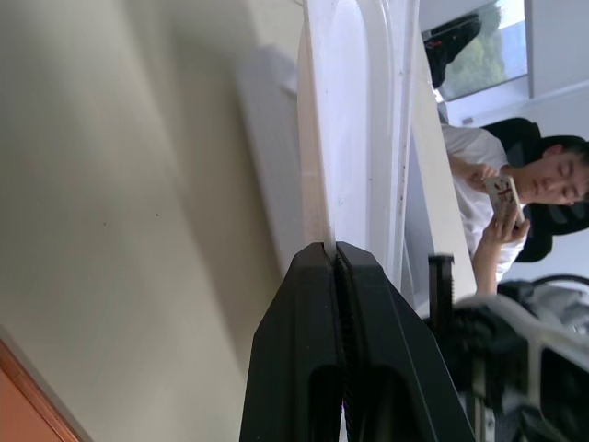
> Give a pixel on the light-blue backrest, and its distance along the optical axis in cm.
I can't find the light-blue backrest in this picture.
